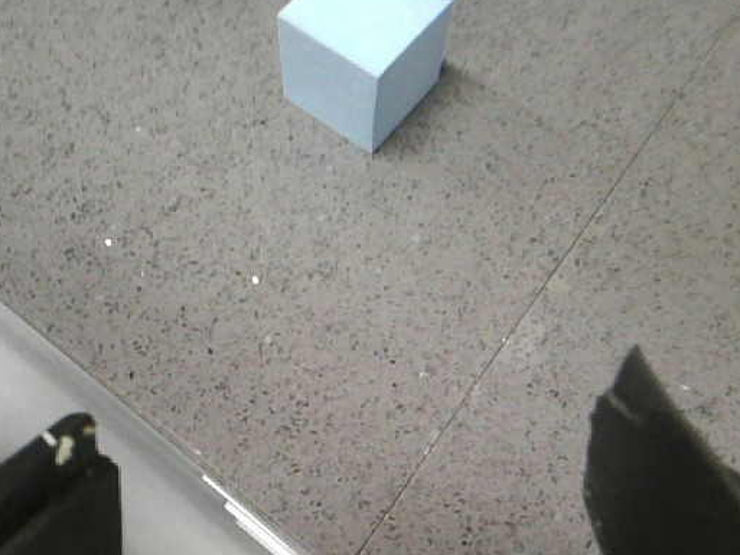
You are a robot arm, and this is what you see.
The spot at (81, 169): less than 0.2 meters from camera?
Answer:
No.
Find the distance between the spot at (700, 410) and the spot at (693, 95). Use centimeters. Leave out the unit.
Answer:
17.6
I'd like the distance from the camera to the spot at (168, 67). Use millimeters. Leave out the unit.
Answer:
383
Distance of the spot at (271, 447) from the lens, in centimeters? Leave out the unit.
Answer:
29.7
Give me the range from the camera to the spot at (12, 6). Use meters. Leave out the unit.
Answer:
0.396
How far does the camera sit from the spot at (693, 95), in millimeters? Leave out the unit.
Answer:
393
